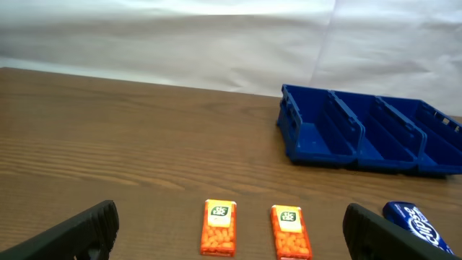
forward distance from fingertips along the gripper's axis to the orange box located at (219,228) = 11.3 cm
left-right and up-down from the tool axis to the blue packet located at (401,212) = Right 21.0 cm, then down 14.7 cm
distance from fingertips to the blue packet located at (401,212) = 30.1 cm
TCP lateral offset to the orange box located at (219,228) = Left 1.5 cm
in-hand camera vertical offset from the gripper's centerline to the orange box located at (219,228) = Down 14.0 cm
